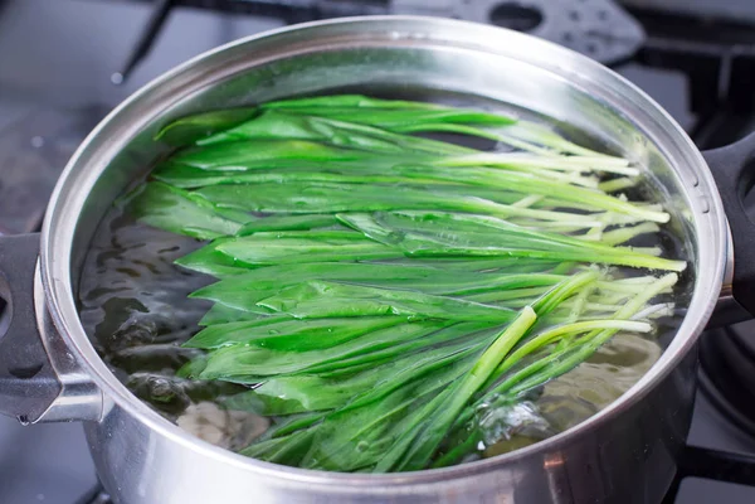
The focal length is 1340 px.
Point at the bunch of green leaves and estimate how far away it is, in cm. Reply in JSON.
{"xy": [398, 269], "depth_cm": 49.1}
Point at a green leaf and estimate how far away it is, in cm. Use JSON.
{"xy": [335, 355], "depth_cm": 46.0}
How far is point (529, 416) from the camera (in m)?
0.447
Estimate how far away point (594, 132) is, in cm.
56.4
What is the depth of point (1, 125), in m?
0.650
